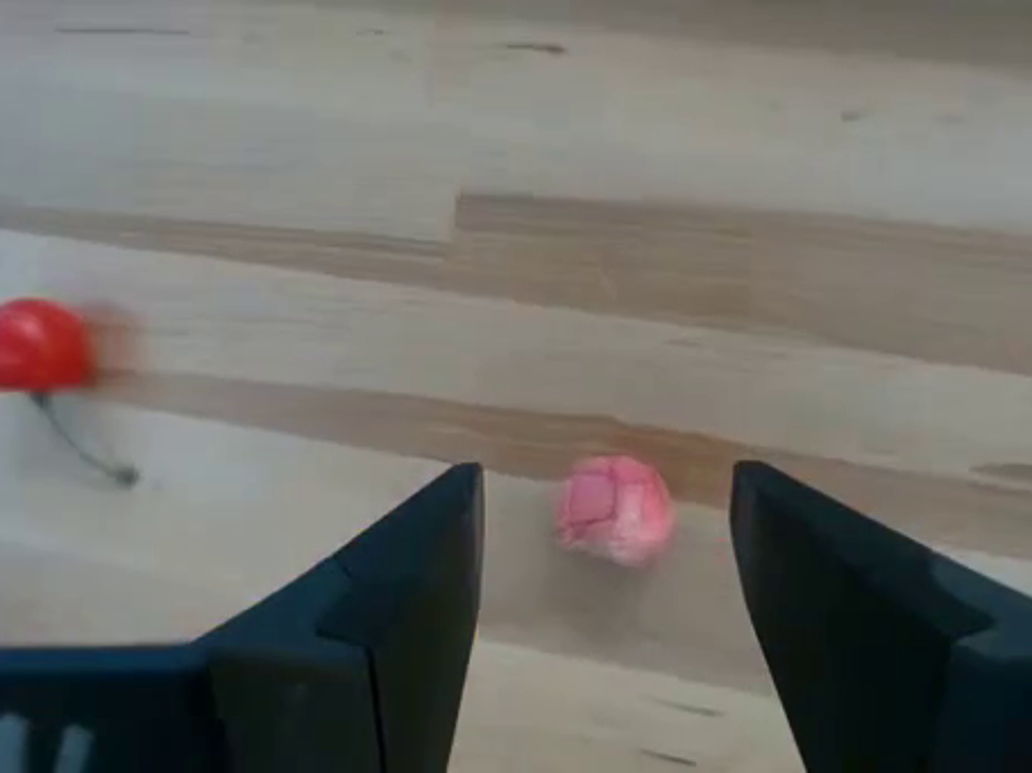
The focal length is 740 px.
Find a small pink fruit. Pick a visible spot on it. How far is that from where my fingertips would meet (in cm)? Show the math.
Where the fingertips would meet: at (616, 493), depth ≈ 10.9 cm
Small pink fruit: at (615, 508), depth ≈ 16.8 cm
Forward = object depth − fingertip depth = 16.8 − 10.9 = 5.9 cm
Right of the fingertips ≈ 0.6 cm
Down from the fingertips ≈ 1.4 cm
Total distance = √(forward² + right² + down²) = √(5.9² + 0.6² + 1.4²) = 6.1 cm
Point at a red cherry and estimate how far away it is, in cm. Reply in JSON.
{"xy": [30, 345], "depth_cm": 19.4}
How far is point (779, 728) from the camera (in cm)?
18.4
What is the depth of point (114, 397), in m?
0.209
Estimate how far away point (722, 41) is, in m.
0.191
